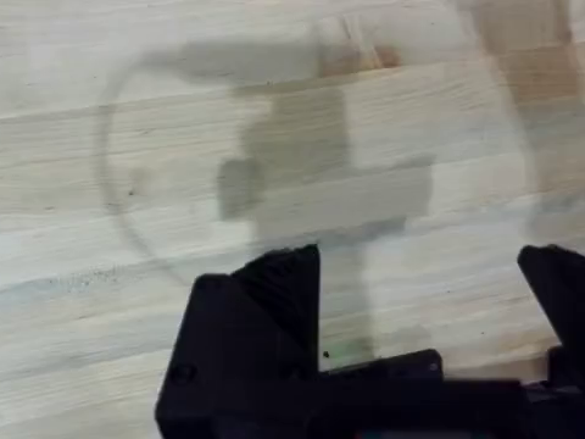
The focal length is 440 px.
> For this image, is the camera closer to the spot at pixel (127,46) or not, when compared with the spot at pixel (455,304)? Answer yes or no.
Yes.
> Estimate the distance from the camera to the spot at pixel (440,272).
About 44.2 cm from the camera.
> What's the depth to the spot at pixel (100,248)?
It's about 40.6 cm away.
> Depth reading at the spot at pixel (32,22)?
Looks like 35.8 cm.
